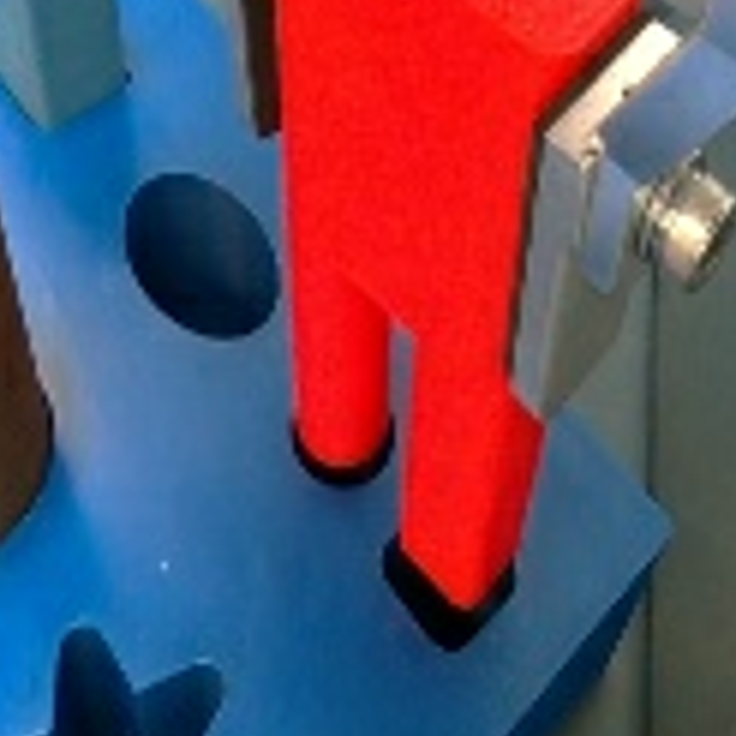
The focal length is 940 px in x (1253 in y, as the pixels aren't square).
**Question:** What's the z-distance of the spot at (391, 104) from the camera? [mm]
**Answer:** 125 millimetres.

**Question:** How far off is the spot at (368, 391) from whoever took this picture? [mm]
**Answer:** 180 millimetres.

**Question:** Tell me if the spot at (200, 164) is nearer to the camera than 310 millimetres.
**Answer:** Yes.

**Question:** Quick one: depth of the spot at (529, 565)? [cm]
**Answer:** 19.0 centimetres.

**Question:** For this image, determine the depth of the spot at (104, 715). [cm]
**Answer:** 19.9 centimetres.

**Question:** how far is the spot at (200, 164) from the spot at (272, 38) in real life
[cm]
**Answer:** 9.4 centimetres.

